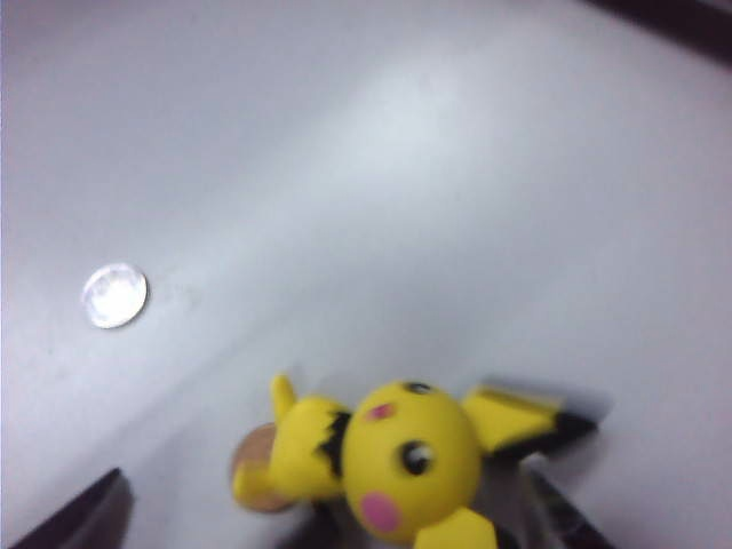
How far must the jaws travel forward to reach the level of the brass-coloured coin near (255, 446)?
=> 2.5 centimeters.
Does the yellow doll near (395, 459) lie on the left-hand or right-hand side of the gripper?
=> Right.
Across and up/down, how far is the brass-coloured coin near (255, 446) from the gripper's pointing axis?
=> 2.1 centimeters left, 2.3 centimeters down.
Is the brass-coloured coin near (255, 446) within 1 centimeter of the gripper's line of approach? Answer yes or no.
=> No.
